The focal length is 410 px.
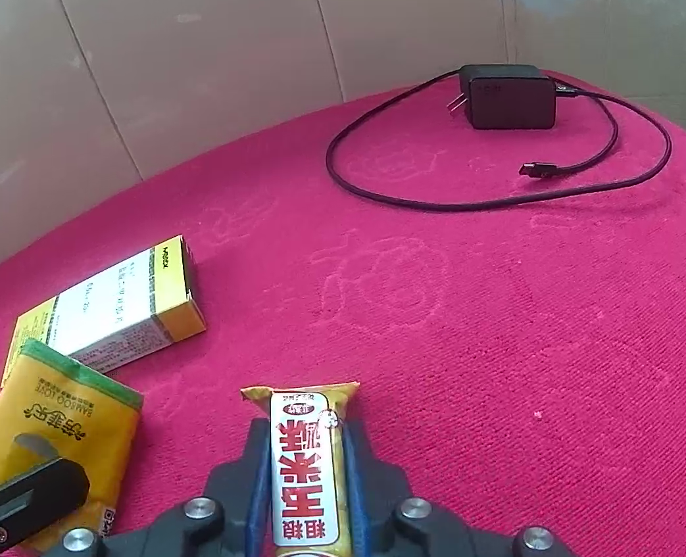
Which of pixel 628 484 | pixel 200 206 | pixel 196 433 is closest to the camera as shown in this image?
pixel 628 484

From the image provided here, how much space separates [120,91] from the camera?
27.8 cm

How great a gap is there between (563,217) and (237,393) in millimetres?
179

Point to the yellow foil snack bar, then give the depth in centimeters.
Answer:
(310,499), 8.9 centimeters

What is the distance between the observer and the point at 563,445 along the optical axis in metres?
0.109

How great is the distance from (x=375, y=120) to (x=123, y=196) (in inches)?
8.92

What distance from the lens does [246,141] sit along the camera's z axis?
0.337 metres

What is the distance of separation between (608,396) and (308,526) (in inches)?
4.34

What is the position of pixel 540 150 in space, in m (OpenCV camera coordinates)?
(0.133, -0.088, 0.241)

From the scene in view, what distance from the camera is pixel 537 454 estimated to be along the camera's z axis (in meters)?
0.109

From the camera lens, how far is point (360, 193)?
9.05 inches

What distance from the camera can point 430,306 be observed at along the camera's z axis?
16.3 centimetres

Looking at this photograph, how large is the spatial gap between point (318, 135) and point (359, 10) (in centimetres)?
13.3

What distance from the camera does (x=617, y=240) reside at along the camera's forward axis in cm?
17.0

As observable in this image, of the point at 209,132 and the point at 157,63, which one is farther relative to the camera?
the point at 209,132

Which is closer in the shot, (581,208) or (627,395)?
(627,395)

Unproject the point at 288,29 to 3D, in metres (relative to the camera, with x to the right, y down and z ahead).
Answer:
(-0.041, -0.216, 0.300)

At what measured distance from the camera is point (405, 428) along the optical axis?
0.126 metres
